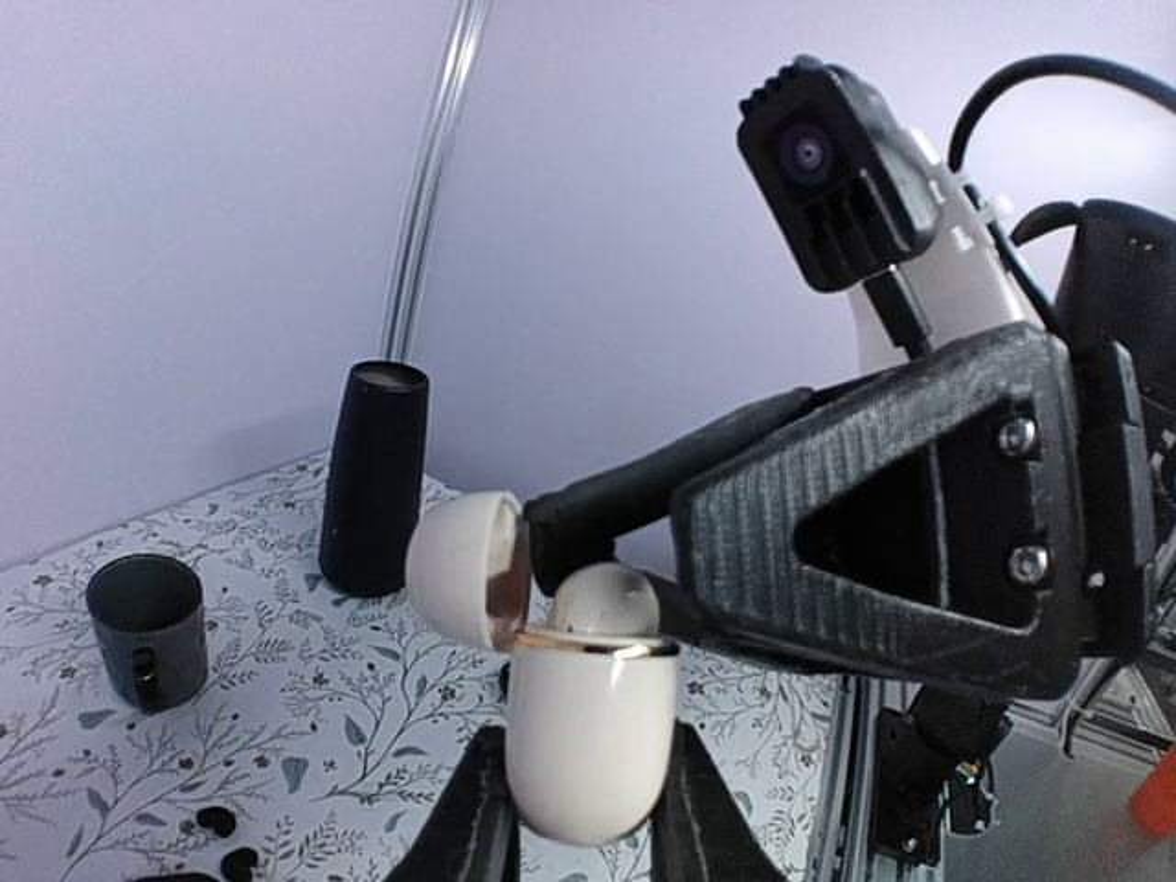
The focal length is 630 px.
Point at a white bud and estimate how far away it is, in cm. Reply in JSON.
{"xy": [605, 599], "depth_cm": 7.9}
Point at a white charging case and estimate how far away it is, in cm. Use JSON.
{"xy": [587, 726], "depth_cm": 6.7}
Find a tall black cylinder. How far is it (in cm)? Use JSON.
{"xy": [373, 476], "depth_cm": 51.9}
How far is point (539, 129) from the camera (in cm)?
70.8
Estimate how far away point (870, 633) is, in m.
0.075
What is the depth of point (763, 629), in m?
0.072
